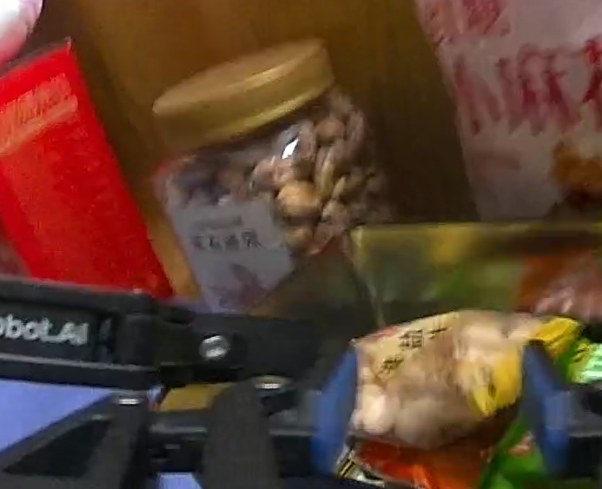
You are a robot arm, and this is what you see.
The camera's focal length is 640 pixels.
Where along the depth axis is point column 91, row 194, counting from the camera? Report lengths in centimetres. 41.6 cm
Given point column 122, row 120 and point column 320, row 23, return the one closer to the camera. point column 320, row 23
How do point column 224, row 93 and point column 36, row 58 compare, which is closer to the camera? point column 224, row 93
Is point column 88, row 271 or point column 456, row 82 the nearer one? point column 456, row 82
